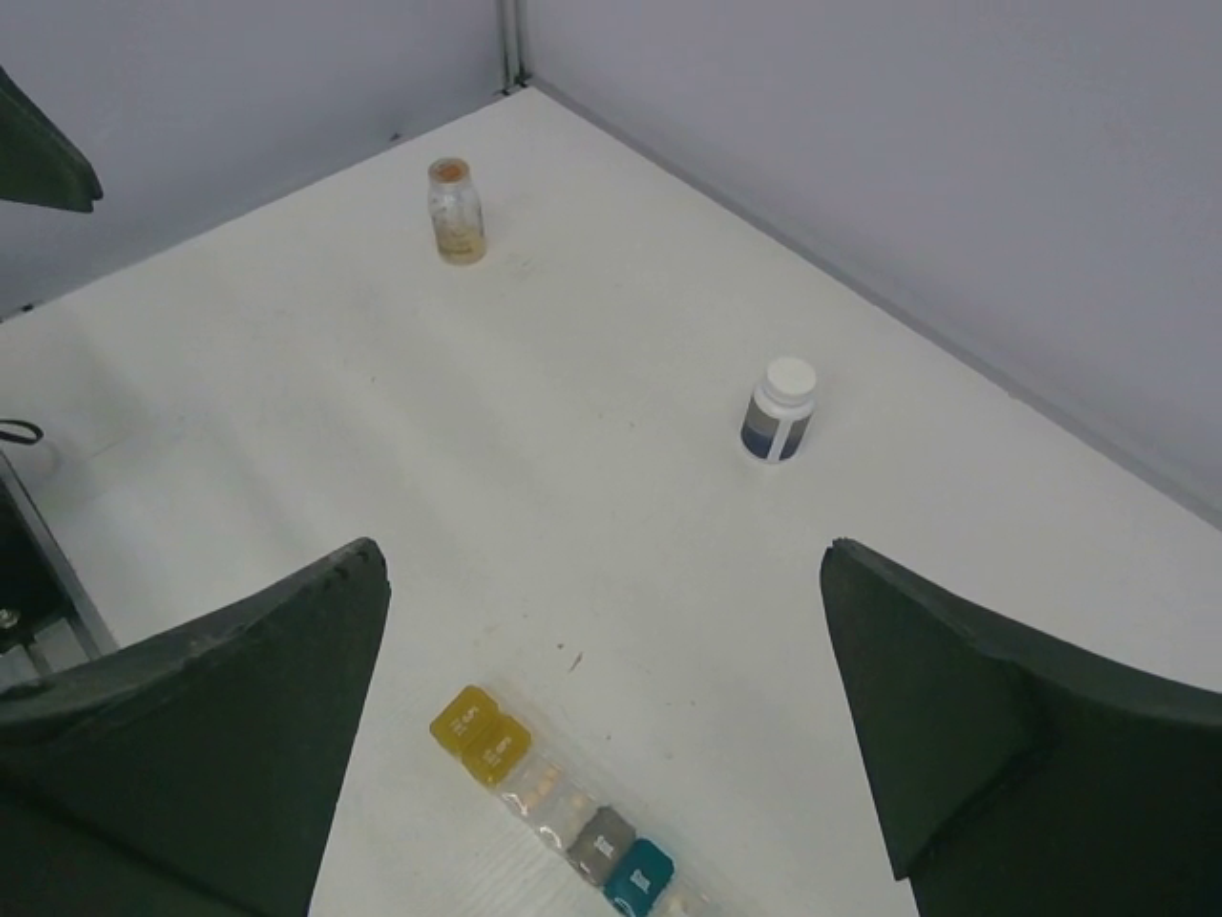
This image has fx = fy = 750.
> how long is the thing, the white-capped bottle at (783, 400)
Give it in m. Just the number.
0.088
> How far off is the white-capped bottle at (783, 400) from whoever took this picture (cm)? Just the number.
58.2
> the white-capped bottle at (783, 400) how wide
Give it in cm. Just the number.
4.8
